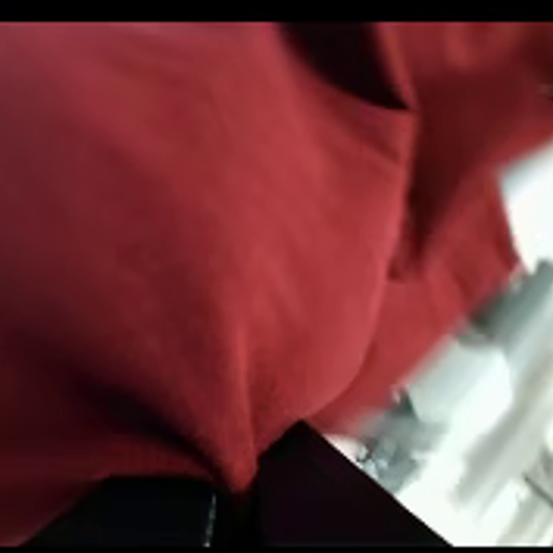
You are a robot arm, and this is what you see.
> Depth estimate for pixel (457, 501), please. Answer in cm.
Approximately 56.5 cm.
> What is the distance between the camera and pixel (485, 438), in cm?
57.2 cm.
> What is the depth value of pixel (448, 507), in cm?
Estimated at 55.7 cm.
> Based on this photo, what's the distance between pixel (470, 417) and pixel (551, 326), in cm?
About 12.0 cm.
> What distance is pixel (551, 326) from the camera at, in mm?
Close to 613 mm.
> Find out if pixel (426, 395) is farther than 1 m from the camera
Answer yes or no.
No.
